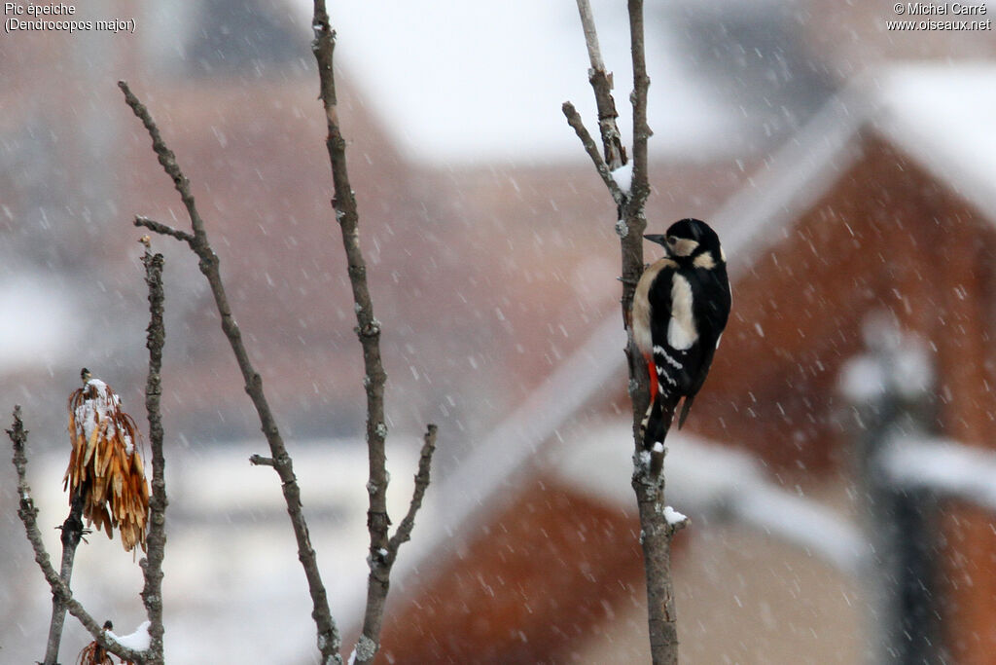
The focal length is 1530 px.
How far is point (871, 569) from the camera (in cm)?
102.3
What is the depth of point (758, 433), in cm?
101.6
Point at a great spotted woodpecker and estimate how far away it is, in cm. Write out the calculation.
Position in the image: (679, 323)
Opposite edges: (656, 472), (695, 219)
Apparent size = √((695 − 656)² + (472 − 219)²) = 256 px
Physical size ≈ 21.0 cm
Distance from the camera = focal length × physical size / apparent size = 1530 × 21.0 / 256 = 125.5 cm
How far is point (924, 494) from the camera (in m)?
1.02
